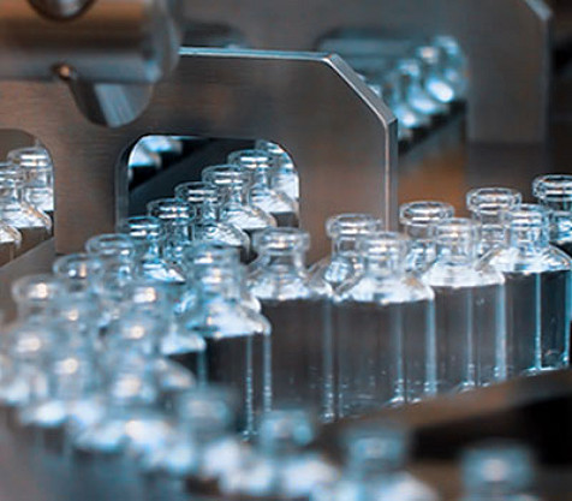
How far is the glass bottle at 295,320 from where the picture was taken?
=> 34.8 inches
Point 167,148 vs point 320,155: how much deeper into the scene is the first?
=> 11.0 inches
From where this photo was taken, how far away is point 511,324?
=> 37.1 inches
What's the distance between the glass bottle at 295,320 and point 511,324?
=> 3.9 inches
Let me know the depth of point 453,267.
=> 36.1 inches
